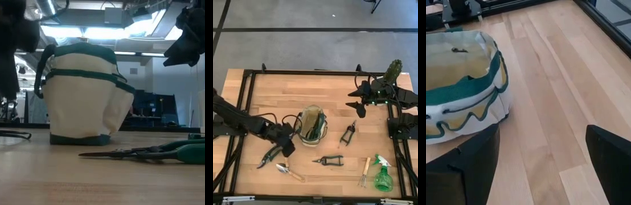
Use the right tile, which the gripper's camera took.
Operator: how far forward must the claw go to be level with the gardening bag near (431,90)
Robot: 5.0 inches.
Operator: Is the gardening bag near (431,90) positioned to the left or right of the gripper in this frame?
Robot: Left.
